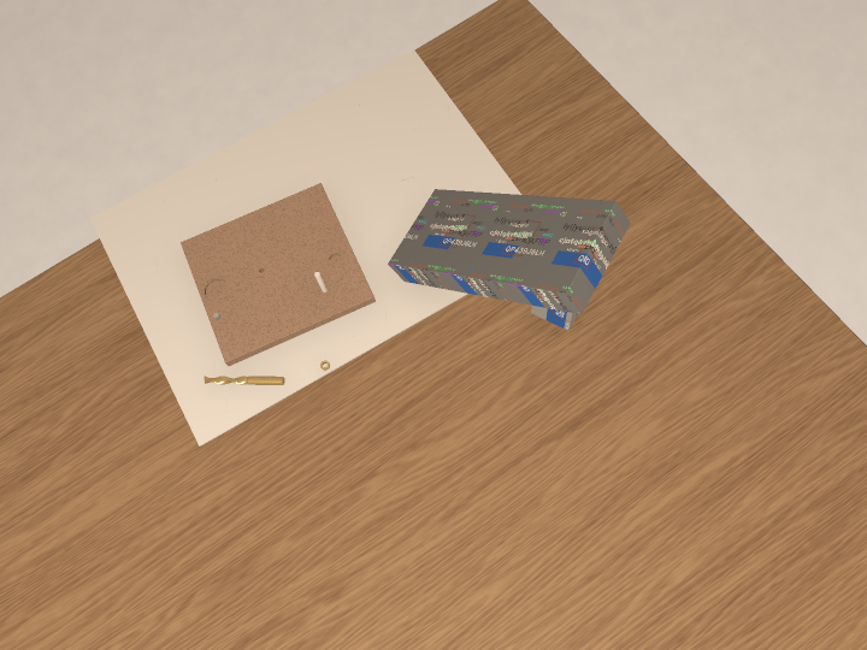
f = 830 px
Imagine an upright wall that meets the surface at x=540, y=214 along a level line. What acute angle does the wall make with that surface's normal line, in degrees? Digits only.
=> 33
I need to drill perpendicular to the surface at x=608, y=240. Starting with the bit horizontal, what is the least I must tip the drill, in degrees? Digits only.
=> 33
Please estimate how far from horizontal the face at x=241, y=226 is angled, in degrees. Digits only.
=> 0
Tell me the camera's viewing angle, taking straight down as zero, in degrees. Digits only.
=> 23
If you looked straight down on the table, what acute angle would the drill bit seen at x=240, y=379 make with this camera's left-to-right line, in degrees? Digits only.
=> 2
